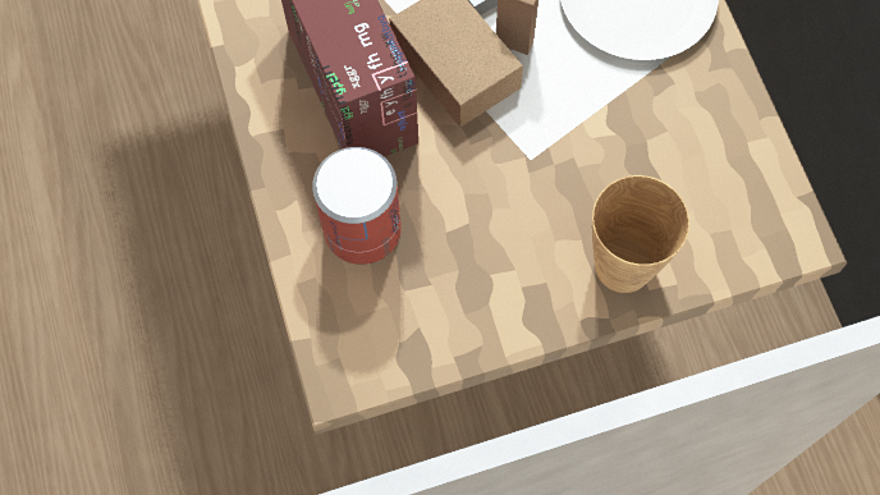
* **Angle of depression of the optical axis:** 69°
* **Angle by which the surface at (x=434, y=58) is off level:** 1°
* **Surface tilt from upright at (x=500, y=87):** 1°
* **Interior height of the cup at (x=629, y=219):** 11.0 cm
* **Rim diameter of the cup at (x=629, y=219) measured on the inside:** 8.3 cm
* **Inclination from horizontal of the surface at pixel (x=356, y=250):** 90°
